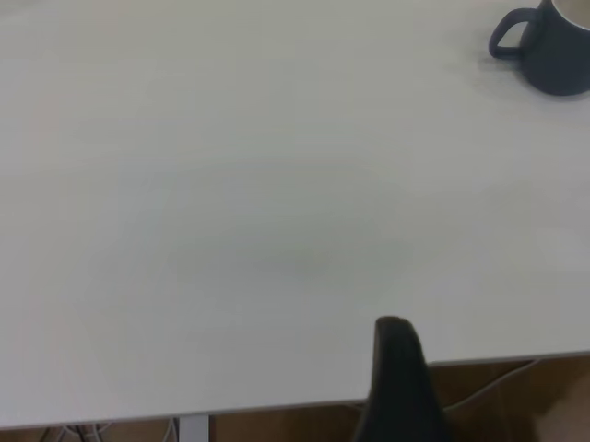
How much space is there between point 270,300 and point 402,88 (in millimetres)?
263

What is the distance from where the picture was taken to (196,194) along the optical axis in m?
0.53

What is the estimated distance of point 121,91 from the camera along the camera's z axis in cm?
58.4

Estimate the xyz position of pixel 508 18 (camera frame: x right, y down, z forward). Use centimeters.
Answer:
(19.6, -19.9, 54.1)

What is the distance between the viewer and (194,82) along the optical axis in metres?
0.59

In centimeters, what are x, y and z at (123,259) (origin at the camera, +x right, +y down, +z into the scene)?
(-15.8, 2.8, 50.5)

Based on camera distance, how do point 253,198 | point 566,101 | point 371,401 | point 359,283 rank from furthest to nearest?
point 566,101 → point 253,198 → point 359,283 → point 371,401

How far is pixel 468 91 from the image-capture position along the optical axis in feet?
1.91

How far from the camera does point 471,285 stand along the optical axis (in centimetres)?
49.2

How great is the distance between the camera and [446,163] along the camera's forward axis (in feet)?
1.79

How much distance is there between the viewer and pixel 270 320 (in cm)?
47.9

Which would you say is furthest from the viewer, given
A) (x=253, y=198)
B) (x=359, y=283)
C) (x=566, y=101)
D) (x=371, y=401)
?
(x=566, y=101)

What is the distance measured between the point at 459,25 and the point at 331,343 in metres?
0.38

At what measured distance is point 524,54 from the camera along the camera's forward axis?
57.5 cm

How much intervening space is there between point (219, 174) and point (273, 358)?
0.18m

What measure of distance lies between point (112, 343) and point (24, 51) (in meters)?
0.34

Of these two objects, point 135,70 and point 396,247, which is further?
point 135,70

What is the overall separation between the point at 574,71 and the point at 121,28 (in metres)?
0.47

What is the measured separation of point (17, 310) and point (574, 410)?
47.52 inches

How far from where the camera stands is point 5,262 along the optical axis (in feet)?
1.65

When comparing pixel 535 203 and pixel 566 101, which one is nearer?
pixel 535 203

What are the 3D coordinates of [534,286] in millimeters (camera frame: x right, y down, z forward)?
(201, 51, 491)

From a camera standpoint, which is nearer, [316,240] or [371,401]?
[371,401]
